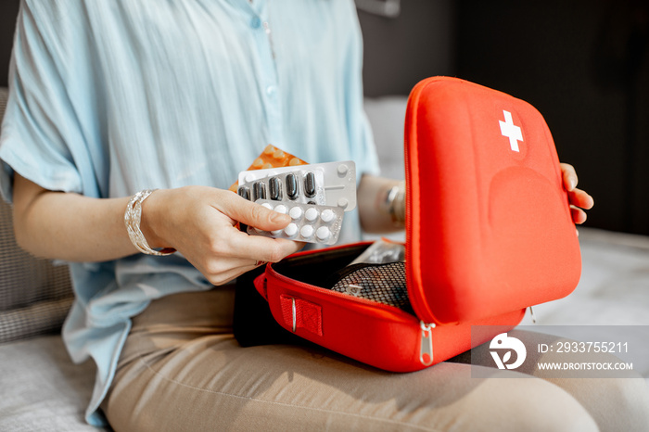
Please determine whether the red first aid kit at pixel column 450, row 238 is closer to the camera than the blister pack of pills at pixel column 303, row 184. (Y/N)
Y

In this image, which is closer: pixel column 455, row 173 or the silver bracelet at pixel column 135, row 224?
pixel column 455, row 173

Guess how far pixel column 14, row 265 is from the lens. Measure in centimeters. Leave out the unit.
77.7

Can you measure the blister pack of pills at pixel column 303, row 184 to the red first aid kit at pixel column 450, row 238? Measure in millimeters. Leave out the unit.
150

